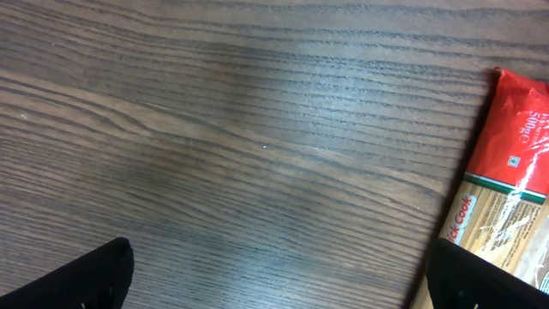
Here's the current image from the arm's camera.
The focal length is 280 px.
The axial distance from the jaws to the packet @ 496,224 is 60 mm.
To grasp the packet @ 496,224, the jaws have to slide right.
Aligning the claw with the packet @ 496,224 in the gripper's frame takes 133 mm to the right and 38 mm down.
